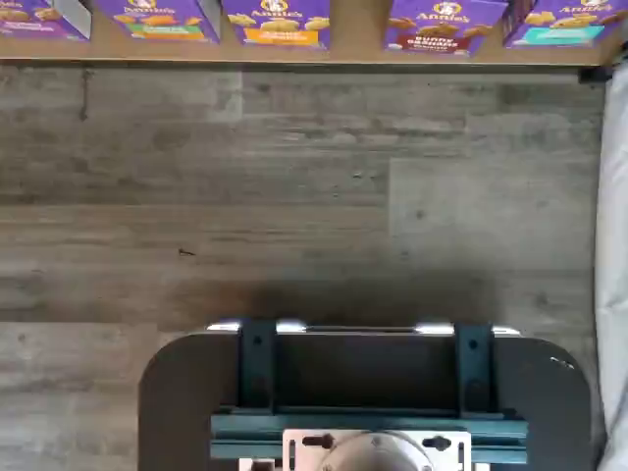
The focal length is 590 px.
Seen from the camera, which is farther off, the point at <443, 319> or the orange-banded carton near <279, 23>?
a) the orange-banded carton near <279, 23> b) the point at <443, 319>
b
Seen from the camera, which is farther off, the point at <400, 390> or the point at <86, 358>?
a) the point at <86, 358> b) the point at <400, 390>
a
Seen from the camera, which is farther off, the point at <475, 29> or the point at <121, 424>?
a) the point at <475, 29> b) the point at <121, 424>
b
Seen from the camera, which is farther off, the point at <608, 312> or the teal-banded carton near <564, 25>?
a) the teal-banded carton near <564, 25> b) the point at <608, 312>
b
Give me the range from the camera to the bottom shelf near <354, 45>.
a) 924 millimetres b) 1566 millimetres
a
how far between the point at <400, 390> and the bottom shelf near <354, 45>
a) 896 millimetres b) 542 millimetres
b
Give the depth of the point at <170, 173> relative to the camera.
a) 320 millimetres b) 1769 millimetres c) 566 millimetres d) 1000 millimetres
d
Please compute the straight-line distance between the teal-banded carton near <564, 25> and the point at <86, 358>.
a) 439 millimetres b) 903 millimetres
b
